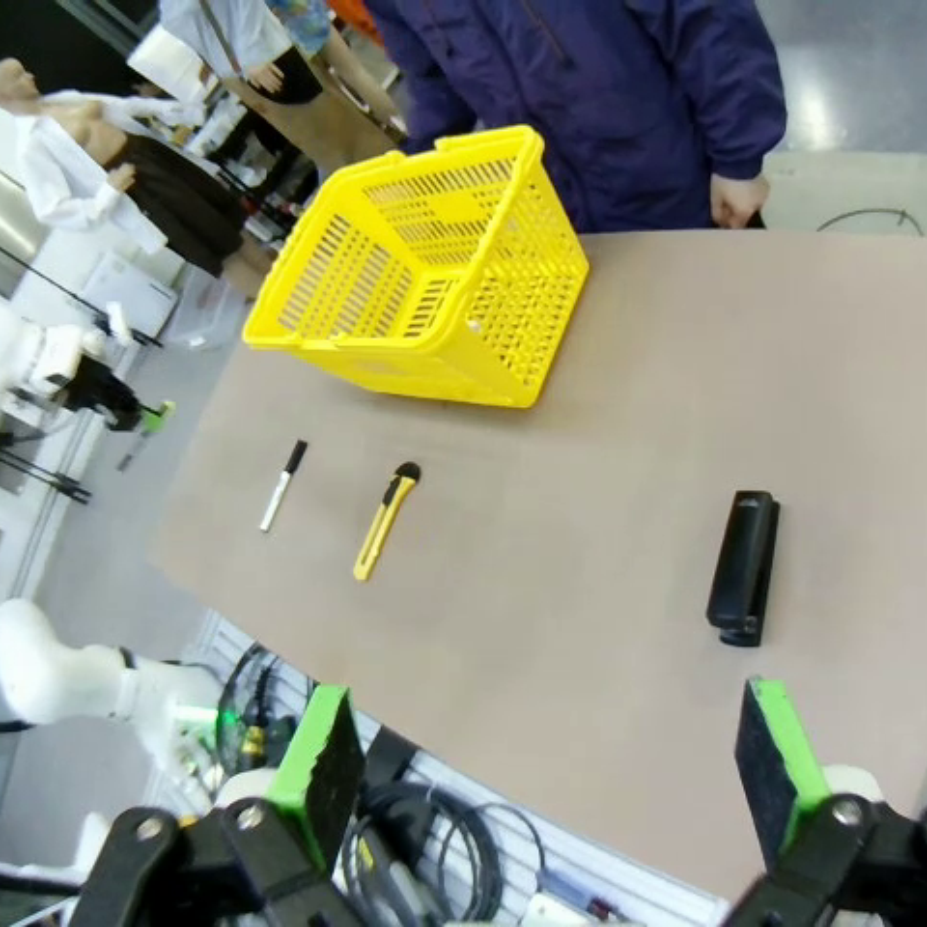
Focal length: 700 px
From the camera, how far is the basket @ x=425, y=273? 91.0 centimetres or so.
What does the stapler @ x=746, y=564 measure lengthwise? I'd put the stapler @ x=746, y=564 at 12.2 centimetres.
